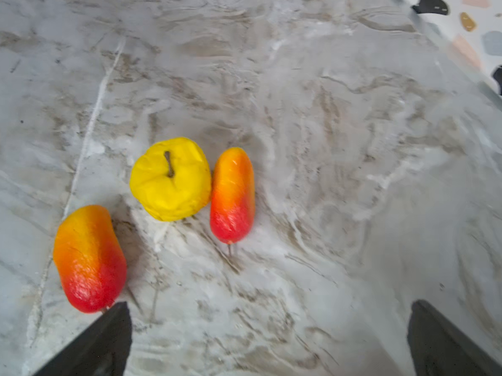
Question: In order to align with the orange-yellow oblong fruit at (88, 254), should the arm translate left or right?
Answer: For the orange-yellow oblong fruit at (88, 254), it's left.

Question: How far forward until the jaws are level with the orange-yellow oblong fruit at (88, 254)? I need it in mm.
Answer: 104mm more.

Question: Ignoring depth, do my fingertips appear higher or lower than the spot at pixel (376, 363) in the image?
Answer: The fingertips are higher in the image.

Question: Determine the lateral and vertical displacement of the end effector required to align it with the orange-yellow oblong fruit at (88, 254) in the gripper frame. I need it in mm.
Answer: Move the gripper 141mm to the left and 79mm down.

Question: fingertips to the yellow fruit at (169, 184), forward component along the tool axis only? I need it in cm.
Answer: 13.1cm ahead.

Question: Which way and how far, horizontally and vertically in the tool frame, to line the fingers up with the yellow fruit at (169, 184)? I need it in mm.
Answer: To center the yellow fruit at (169, 184) on the tool axis, the gripper moves 79mm to the left and 35mm down.

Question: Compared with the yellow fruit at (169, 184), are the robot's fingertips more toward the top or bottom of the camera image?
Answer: The robot's fingertips are nearer the bottom of the camera image than the yellow fruit at (169, 184).

